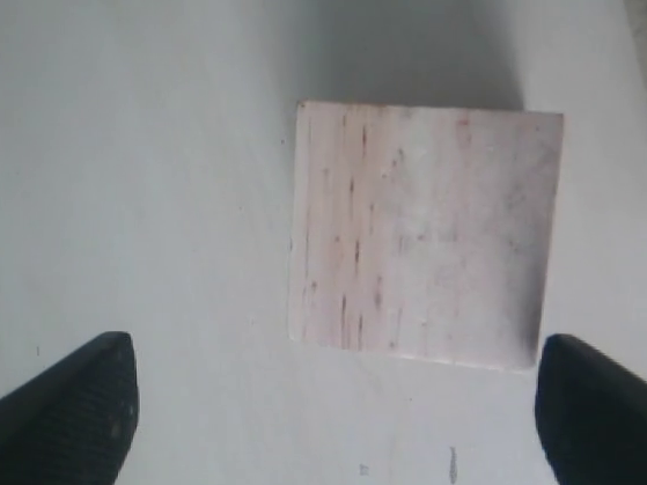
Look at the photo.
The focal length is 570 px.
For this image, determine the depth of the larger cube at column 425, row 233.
I'd estimate 5.2 in.
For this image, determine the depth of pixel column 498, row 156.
I'd estimate 4.9 in.
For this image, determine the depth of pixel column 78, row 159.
I'd estimate 8.5 in.
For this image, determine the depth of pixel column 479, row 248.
I'd estimate 5.1 in.
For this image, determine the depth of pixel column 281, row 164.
I'd estimate 7.8 in.
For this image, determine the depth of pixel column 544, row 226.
I'd estimate 4.9 in.
